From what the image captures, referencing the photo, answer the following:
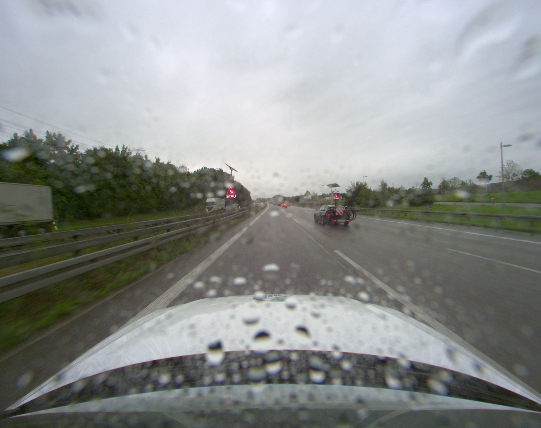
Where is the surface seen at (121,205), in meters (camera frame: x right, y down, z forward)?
(-26.10, -1.54, 42.24)

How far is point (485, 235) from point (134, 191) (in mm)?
51301

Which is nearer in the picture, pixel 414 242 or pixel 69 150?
pixel 414 242

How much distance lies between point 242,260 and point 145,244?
100 inches

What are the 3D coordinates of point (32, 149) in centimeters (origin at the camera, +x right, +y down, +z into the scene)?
(-3112, -833, 3116)

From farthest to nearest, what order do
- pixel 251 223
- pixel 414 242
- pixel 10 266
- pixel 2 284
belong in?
1. pixel 251 223
2. pixel 414 242
3. pixel 10 266
4. pixel 2 284

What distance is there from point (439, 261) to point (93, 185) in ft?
144

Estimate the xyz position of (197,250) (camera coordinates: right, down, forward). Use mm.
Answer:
(-2512, 1232, 8420)

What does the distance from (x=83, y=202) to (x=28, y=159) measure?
25.6 feet

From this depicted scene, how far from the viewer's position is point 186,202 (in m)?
75.7

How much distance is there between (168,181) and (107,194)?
26.6 metres

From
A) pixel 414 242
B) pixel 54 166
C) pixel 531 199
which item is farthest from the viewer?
pixel 54 166

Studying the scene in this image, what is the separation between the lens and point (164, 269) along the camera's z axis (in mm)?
5943

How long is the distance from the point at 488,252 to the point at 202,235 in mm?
10117

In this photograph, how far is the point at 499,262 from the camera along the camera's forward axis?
615 centimetres

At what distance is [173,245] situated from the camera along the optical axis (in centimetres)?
780

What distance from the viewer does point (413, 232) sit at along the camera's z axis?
12598 millimetres

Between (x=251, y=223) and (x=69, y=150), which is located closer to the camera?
(x=251, y=223)

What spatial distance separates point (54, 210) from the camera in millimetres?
17933

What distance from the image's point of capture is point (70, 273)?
3.96 m

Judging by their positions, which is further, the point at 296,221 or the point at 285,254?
the point at 296,221

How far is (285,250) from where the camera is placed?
8.03 meters

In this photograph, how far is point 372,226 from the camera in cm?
1628
